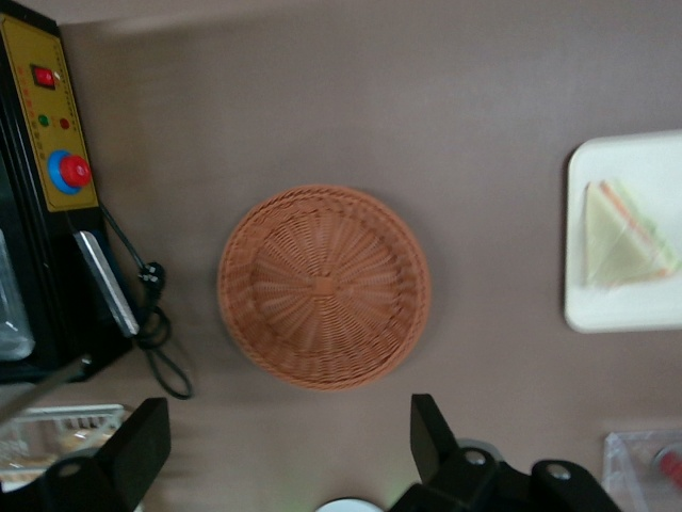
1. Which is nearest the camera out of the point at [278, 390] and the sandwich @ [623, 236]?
the sandwich @ [623, 236]
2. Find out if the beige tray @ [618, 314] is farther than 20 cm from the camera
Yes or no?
yes
